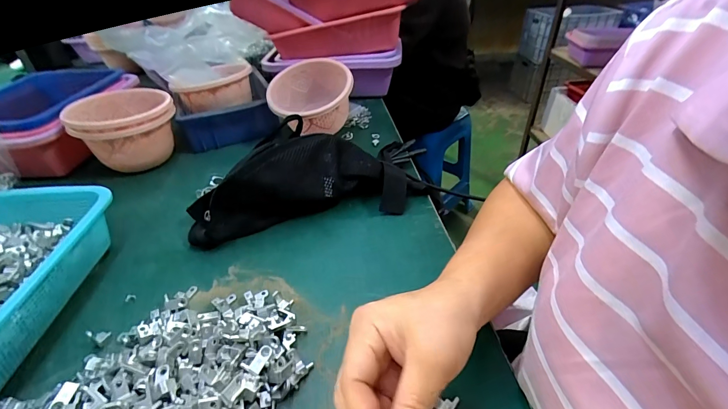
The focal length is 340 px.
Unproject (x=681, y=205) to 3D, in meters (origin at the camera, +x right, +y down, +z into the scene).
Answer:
(0.147, 0.000, 0.159)

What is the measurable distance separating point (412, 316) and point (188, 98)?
2.001 feet

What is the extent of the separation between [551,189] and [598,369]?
133mm

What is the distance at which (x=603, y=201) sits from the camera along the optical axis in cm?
20.4

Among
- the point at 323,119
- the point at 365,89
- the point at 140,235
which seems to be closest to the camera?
the point at 140,235

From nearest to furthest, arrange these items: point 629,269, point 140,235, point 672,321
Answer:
point 672,321 → point 629,269 → point 140,235

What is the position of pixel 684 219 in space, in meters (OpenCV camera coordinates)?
(0.147, 0.007, 0.157)

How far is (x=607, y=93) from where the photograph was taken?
8.11 inches

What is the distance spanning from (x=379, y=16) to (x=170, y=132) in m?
0.41

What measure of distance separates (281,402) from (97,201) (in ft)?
1.07

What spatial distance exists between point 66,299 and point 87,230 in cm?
7.4

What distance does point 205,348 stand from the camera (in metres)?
0.30

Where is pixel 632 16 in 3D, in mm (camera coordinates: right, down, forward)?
(1339, -937, 1708)

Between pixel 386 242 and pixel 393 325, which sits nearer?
pixel 393 325

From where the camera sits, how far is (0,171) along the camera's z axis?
0.51 meters

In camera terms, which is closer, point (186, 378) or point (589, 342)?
point (589, 342)

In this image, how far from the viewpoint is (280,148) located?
40.7 centimetres

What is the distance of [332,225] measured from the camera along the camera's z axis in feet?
1.48

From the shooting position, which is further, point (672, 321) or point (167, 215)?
point (167, 215)

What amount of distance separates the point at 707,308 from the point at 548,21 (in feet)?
6.08

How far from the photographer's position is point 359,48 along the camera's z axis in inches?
29.25

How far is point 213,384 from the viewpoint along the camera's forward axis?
0.26 metres

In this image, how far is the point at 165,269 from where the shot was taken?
1.325 feet
